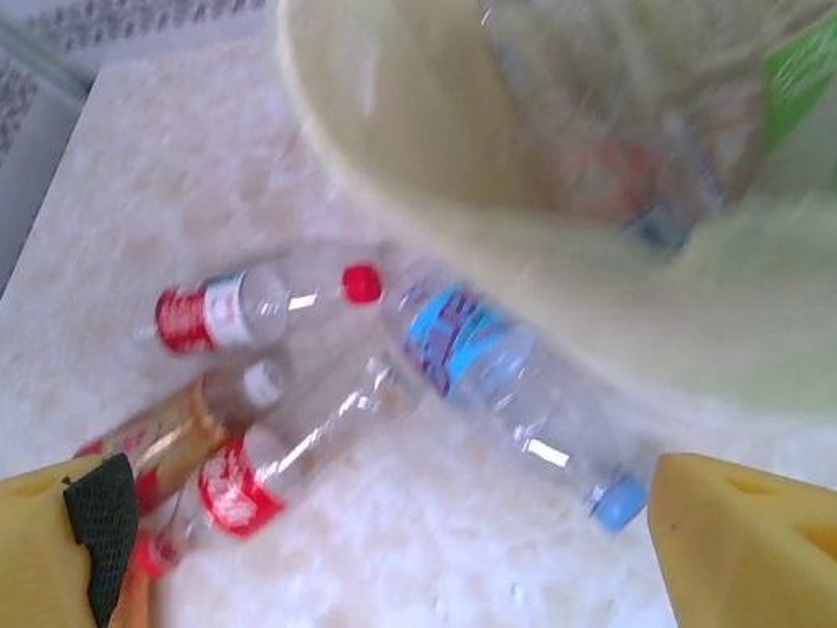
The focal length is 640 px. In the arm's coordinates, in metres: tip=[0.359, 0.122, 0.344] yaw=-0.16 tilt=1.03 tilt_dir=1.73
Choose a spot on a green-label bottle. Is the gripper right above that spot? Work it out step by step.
Green-label bottle: at (810, 59)
Where the gripper would land: (664, 562)
Offset right in the image ≈ 0.102 m
Offset up in the image ≈ 0.151 m
Image right, in the arm's axes = (cos(yaw), sin(yaw)) = (cos(-0.16), sin(-0.16)) = (0.987, -0.159)
Image up, in the arm's axes = (-sin(yaw), cos(yaw)) = (0.159, 0.987)
Move = offset right * image right + offset up * image up = 0.102 * (0.987, -0.159) + 0.151 * (0.159, 0.987) = (0.125, 0.133) m
New position = tip + move = (0.359, 0.122) + (0.125, 0.133) = (0.484, 0.255) m
Distance to move = sqrt(0.125^2 + 0.133^2) = 0.183 m
Lined up (within 0.02 m)? 0.183 >= 0.02, so no
